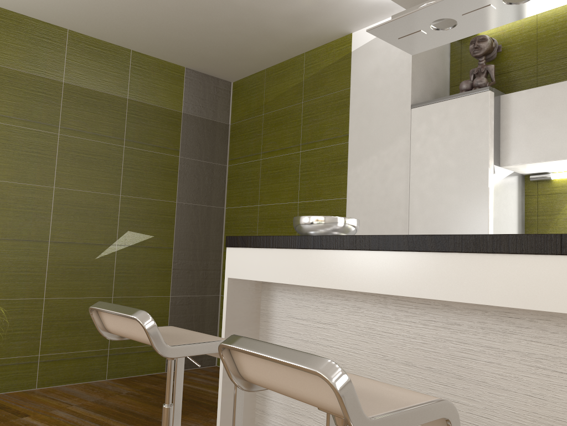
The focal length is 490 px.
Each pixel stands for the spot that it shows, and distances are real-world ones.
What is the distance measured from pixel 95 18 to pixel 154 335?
2.97m

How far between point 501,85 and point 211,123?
2577mm

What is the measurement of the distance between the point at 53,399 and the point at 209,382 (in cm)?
117

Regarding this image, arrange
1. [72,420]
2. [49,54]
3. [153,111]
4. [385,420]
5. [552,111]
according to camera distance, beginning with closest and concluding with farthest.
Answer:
[385,420], [552,111], [72,420], [49,54], [153,111]

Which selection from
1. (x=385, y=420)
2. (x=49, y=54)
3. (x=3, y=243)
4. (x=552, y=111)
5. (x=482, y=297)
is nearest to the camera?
(x=385, y=420)

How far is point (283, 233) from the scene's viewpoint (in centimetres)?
409

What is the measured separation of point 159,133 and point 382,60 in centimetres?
203

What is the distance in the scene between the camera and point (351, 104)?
12.0 ft

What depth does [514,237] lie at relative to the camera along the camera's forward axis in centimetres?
131

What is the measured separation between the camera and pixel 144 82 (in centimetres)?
427

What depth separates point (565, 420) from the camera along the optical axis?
1366 millimetres

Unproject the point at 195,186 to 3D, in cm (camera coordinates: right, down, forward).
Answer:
(-82, -25, 456)

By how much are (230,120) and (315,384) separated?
4112 millimetres

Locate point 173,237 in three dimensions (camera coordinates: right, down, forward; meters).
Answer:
(-0.99, 0.22, 4.39)

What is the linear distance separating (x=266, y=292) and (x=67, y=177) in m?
2.23

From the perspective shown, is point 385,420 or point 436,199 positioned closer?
point 385,420

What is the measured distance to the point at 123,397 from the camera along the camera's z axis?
3.50 meters

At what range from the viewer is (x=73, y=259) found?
3822mm

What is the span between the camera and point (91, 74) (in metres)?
3.97

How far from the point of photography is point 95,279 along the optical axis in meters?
3.93

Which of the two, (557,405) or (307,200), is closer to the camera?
(557,405)

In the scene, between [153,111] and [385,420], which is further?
[153,111]

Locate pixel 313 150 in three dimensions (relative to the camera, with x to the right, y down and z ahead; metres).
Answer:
(0.24, -0.50, 3.90)
